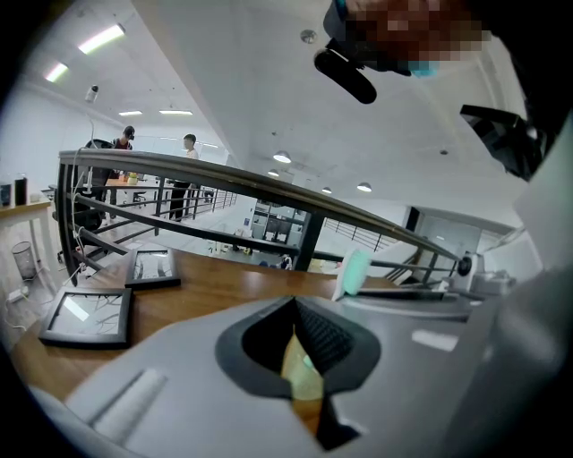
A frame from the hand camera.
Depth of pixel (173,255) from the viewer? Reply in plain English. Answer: I'd say 0.30 metres.
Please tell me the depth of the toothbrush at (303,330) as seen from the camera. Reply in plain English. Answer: I can't answer that: there isn't a toothbrush in the photo.
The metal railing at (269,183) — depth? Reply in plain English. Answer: 0.41 metres.
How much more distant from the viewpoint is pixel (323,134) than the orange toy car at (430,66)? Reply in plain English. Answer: I can't answer that: there isn't an orange toy car in the photo.
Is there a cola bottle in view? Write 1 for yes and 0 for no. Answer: 0
